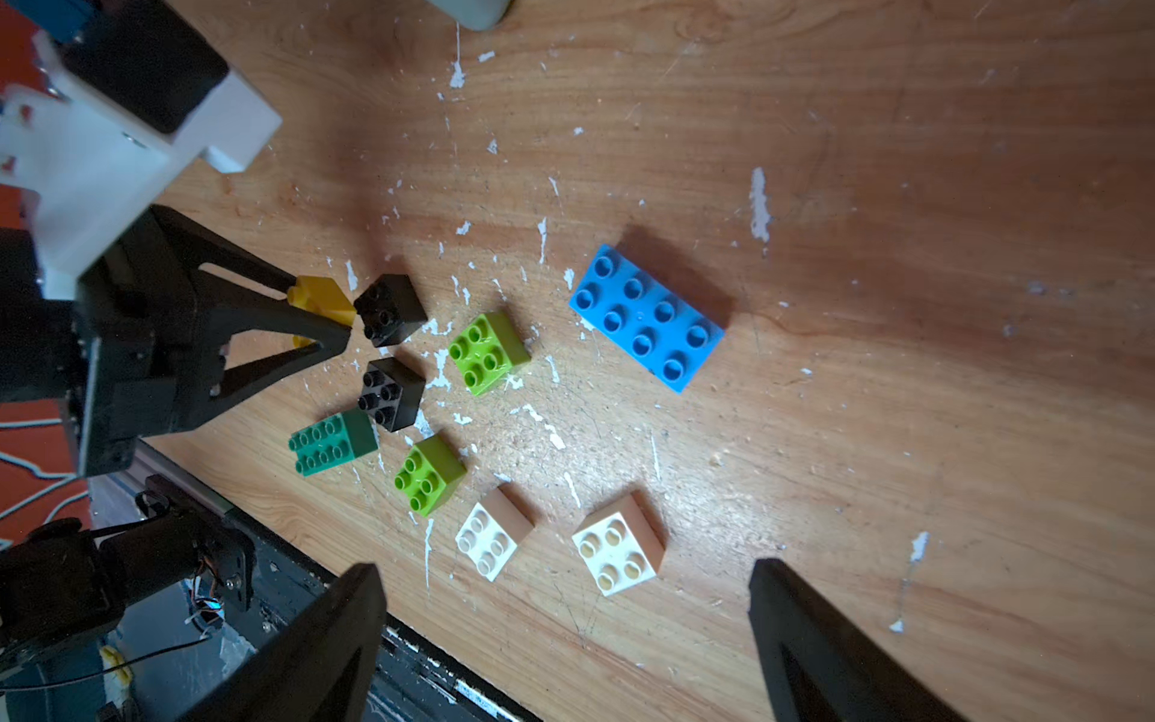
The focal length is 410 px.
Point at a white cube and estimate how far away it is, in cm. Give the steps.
Position in the image: (615, 539)
Edges: (587, 565), (651, 528)
Span in the image = sqrt((651 - 587)**2 + (565 - 528)**2) = 74 px
True span ~ 3.6 cm
Depth = focal length * true span / span in the image = 410 * 3.6 / 74 = 19.9 cm
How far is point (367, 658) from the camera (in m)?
0.090
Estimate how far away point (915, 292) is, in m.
0.150
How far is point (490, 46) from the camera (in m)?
0.216
